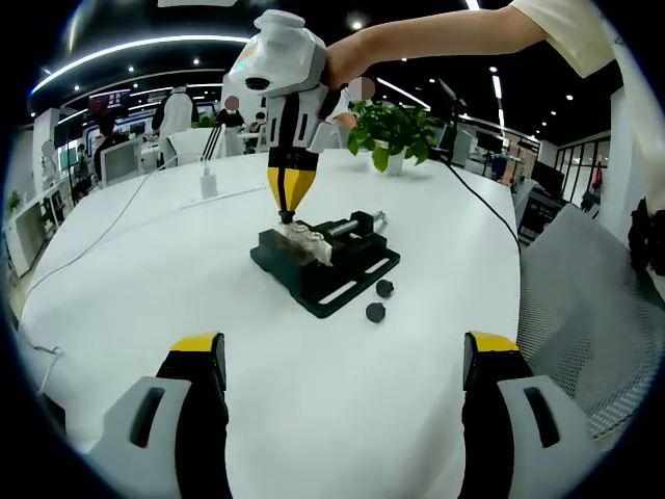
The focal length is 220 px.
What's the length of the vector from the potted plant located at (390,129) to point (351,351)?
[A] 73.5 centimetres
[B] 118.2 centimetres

[A]

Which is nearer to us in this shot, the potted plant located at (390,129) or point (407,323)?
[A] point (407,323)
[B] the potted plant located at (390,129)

[A]

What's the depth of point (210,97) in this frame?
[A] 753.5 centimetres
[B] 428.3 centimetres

[B]

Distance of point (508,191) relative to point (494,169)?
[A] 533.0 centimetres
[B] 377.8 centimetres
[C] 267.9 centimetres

[B]

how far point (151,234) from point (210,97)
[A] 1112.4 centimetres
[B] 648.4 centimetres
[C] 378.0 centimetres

[B]

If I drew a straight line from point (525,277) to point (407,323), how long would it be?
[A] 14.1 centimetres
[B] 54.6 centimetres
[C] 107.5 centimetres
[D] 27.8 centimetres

[D]

